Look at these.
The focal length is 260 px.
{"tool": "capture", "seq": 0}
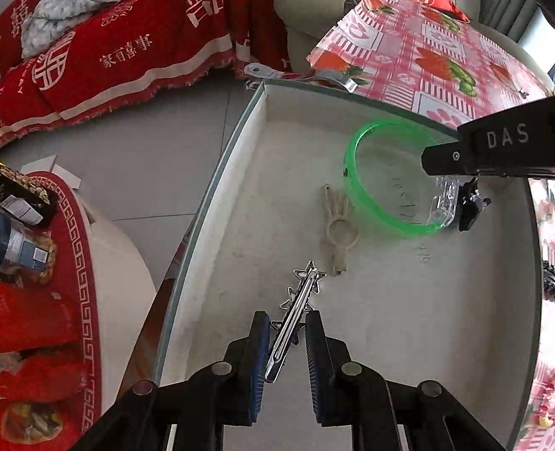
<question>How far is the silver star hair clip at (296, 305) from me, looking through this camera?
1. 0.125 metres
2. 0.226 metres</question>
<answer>1. 0.125 metres</answer>
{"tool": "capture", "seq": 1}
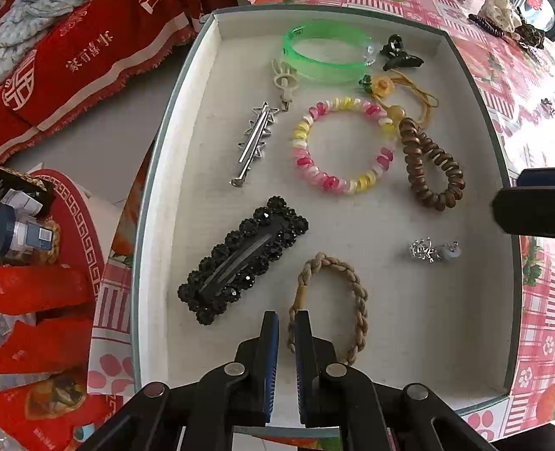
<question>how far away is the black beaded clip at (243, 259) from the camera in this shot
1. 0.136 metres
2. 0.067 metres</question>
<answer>1. 0.136 metres</answer>
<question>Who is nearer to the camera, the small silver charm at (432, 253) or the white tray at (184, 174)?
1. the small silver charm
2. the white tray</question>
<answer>1. the small silver charm</answer>
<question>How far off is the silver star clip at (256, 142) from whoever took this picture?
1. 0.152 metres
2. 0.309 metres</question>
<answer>1. 0.152 metres</answer>
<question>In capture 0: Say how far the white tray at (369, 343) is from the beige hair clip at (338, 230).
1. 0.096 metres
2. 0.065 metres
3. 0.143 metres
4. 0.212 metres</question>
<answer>2. 0.065 metres</answer>
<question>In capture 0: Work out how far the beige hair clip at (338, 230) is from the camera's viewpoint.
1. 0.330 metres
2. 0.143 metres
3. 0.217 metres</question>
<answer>2. 0.143 metres</answer>
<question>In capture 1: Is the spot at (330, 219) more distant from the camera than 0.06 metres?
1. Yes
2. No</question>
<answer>1. Yes</answer>
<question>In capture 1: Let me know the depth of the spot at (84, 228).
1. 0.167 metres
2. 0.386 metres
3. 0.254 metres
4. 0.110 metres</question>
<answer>2. 0.386 metres</answer>
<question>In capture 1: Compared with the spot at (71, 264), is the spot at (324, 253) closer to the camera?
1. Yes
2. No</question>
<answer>1. Yes</answer>
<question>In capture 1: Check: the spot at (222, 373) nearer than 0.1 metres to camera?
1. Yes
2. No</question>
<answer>1. Yes</answer>
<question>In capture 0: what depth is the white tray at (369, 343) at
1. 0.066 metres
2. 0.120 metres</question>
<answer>2. 0.120 metres</answer>
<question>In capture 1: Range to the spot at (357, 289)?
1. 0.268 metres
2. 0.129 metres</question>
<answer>2. 0.129 metres</answer>
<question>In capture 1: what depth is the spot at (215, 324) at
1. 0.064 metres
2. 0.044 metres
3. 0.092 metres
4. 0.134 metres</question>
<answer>4. 0.134 metres</answer>
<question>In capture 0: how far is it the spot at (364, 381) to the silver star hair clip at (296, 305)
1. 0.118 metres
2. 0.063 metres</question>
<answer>2. 0.063 metres</answer>
